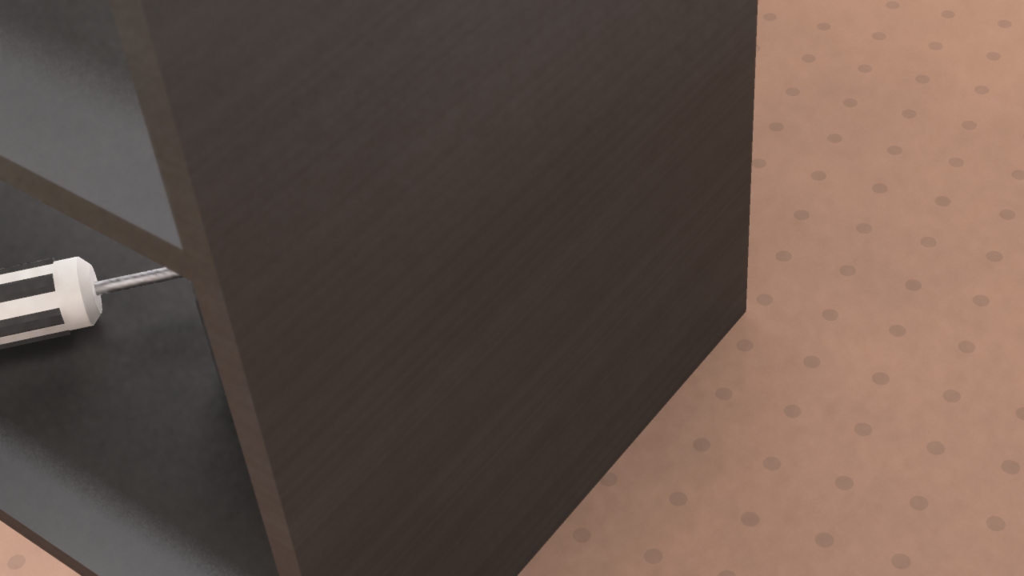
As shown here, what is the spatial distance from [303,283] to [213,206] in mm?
33

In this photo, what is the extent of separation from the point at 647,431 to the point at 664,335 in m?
0.031

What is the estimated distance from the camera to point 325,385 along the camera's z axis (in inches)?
12.32

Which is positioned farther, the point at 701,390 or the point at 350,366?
the point at 701,390

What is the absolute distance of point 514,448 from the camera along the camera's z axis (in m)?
0.392

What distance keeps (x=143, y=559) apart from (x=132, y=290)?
10.5cm

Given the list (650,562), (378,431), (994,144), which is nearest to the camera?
(378,431)

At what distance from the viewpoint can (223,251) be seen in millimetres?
272

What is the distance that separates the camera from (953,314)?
47.7 centimetres

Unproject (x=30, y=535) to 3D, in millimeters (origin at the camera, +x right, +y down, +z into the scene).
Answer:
(-130, 67, 438)

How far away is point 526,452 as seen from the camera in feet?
1.305

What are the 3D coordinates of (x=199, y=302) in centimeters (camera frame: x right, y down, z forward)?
(-5.5, 0.2, 28.4)

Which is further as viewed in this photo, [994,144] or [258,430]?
[994,144]

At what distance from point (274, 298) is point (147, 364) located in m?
0.200

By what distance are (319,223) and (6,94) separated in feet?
0.234

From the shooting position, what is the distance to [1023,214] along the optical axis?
1.658 feet

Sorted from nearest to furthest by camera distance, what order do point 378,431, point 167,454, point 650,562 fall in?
point 378,431 < point 650,562 < point 167,454

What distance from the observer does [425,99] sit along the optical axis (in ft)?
0.995

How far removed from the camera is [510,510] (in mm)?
403

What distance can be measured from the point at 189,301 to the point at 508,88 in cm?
20.0

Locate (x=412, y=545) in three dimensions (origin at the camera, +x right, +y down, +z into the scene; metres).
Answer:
(-0.023, 0.058, 0.368)

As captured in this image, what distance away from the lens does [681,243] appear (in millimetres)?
426

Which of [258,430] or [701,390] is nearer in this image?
[258,430]
